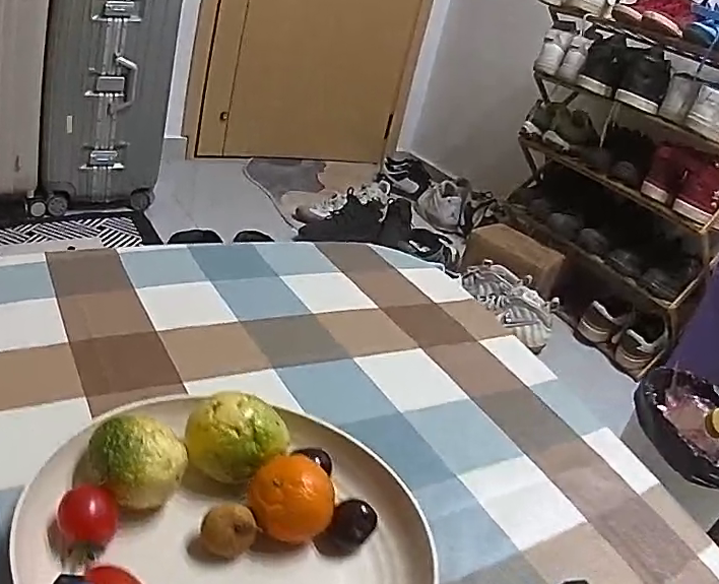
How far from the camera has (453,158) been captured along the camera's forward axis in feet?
8.35

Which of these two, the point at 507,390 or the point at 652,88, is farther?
the point at 652,88

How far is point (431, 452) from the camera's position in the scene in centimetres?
39.1

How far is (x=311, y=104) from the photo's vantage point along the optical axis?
2.47 metres

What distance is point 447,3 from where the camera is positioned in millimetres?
2488

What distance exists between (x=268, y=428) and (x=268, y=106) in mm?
2247

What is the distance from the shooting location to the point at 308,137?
2546 millimetres

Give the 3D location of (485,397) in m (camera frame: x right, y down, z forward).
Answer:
(0.097, 0.078, 0.464)

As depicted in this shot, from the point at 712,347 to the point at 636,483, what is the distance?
3.640ft

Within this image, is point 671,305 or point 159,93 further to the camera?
point 159,93

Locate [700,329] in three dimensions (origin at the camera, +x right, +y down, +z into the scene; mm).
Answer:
(834, 58, 1371)

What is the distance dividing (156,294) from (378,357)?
0.18 metres

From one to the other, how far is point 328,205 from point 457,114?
89.3 centimetres

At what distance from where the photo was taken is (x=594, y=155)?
1630 millimetres

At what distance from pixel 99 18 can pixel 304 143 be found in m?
1.22

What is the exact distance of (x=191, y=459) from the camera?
0.31 meters

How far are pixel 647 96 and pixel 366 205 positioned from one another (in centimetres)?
88.5

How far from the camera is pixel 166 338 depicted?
17.13 inches

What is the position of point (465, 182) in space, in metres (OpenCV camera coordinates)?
(0.388, -0.411, 2.265)

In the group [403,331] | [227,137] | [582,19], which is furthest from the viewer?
[227,137]

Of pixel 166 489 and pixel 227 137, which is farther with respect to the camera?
pixel 227 137

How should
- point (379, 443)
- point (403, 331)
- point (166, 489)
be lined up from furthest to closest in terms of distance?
point (403, 331), point (379, 443), point (166, 489)

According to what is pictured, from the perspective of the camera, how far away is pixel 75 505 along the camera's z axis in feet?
0.81
